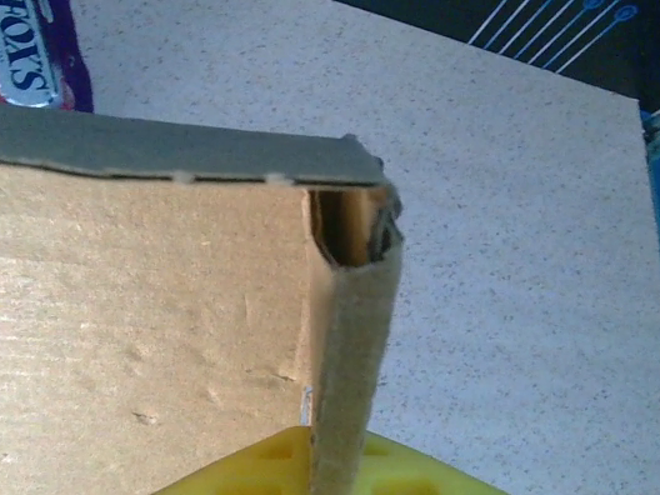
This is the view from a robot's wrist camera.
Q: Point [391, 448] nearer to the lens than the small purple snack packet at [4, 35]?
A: yes
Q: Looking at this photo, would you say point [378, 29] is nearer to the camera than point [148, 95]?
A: no
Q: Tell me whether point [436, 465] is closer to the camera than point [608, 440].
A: yes
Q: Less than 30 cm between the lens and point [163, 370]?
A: yes
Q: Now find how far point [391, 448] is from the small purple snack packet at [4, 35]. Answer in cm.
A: 37.1
